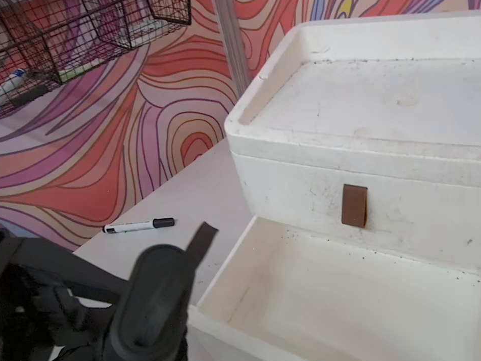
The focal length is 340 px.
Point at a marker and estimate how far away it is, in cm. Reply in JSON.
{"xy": [154, 223], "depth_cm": 63.9}
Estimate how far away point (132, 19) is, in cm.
62.9
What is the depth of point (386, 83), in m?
0.35
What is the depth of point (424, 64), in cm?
36.3
